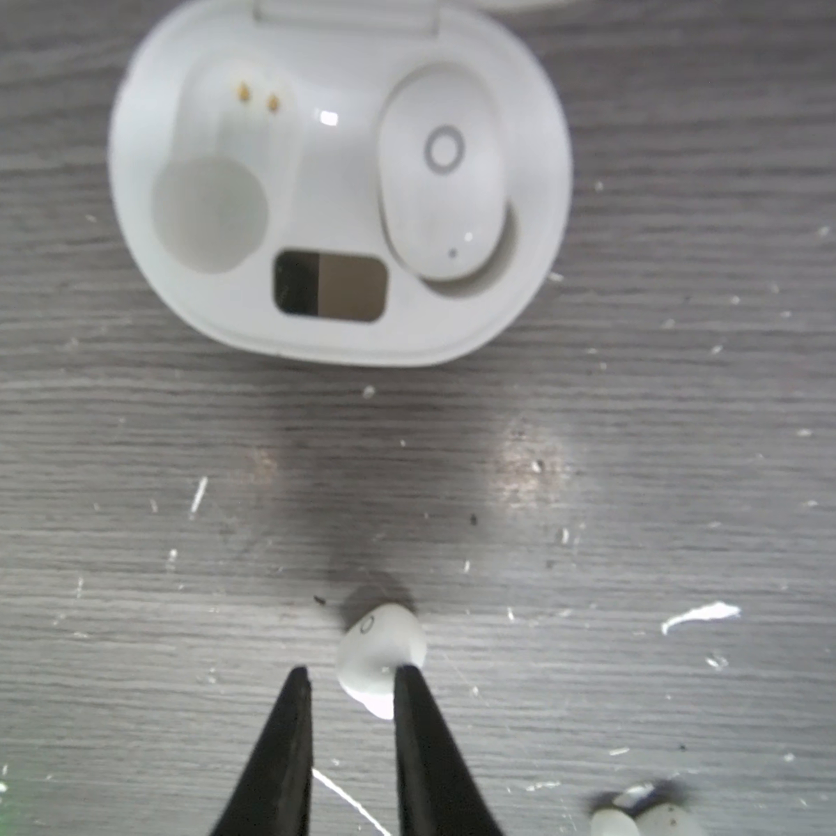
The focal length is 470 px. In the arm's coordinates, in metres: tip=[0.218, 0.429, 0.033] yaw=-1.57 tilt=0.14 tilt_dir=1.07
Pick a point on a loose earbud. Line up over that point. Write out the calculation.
Loose earbud: at (380, 645)
Where the gripper would land: (355, 650)
Error right in the image ≈ 0.005 m
Error up in the image ≈ 0.002 m
Image right, in the arm's axes = (cos(yaw), sin(yaw)) = (cos(-1.57), sin(-1.57)) = (0.001, -1.000)
Image up, in the arm's axes = (-sin(yaw), cos(yaw)) = (1.000, 0.001)
Move = error right * image right + error up * image up = 0.005 * (0.001, -1.000) + 0.002 * (1.000, 0.001) = (0.002, -0.005) m
New position = tip + move = (0.218, 0.429) + (0.002, -0.005) = (0.220, 0.424) m
Length of the move = sqrt(0.002^2 + (-0.005)^2) = 0.005 m
Already lined up (within 0.02 m)? 0.005 < 0.02, so yes
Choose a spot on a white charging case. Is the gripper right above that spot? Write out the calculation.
White charging case: at (339, 319)
Where the gripper would land: (355, 650)
Error right in the image ≈ -0.002 m
Error up in the image ≈ 0.070 m
Image right, in the arm's axes = (cos(yaw), sin(yaw)) = (cos(-1.57), sin(-1.57)) = (0.001, -1.000)
Image up, in the arm's axes = (-sin(yaw), cos(yaw)) = (1.000, 0.001)
Move = error right * image right + error up * image up = -0.002 * (0.001, -1.000) + 0.070 * (1.000, 0.001) = (0.070, 0.002) m
New position = tip + move = (0.218, 0.429) + (0.070, 0.002) = (0.288, 0.431) m
Length of the move = sqrt(0.070^2 + 0.002^2) = 0.070 m
Lined up (within 0.02 m)? 0.070 >= 0.02, so no
